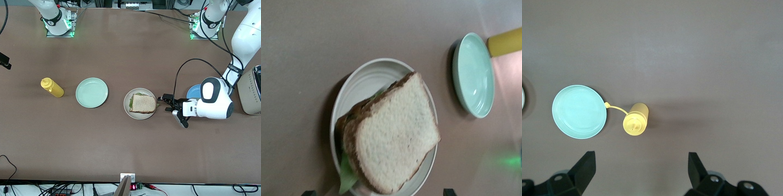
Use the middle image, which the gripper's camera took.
**Question:** Please check if the sandwich seen at (393, 139)'s width goes beyond 20 centimetres. Write 1 for yes and 0 for no.
**Answer:** 0

**Question:** How much distance separates the camera from the plate seen at (361, 83)? Answer in a sentence.
**Answer:** The distance from the camera to the plate seen at (361, 83) is 28.7 centimetres.

